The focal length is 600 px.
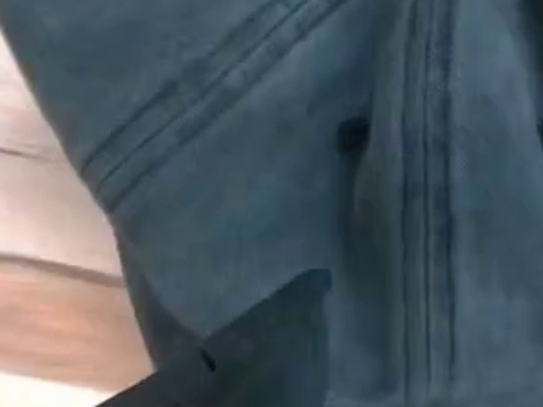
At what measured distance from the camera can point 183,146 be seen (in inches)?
5.50

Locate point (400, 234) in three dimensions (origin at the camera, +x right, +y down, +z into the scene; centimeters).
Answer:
(2.9, 0.7, 13.1)

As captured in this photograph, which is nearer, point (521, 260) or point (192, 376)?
point (192, 376)

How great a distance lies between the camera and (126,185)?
143 millimetres

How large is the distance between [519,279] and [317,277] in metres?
0.057

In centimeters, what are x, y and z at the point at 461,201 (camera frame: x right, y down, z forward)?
(4.2, 0.0, 12.7)

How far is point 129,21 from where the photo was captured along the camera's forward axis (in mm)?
140

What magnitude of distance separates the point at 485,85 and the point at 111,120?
3.25 inches

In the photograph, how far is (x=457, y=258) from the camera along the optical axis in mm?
129

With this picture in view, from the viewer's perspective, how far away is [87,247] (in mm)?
198

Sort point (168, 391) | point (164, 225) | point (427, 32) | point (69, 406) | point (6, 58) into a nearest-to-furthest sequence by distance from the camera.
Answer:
point (168, 391), point (427, 32), point (164, 225), point (6, 58), point (69, 406)

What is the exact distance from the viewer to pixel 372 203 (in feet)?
0.438

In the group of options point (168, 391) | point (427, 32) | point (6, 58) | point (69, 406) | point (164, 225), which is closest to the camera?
point (168, 391)

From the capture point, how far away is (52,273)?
20.2 centimetres

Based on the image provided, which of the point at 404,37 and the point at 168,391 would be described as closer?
the point at 168,391

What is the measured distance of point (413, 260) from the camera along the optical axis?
0.431 feet

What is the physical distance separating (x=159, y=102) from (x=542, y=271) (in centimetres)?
9.5

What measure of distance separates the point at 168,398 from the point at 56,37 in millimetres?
103

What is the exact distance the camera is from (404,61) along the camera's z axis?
124 mm

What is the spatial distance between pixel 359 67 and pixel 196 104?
37mm

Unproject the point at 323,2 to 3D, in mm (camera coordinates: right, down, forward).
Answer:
(12, -44, 131)

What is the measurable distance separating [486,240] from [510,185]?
14 mm
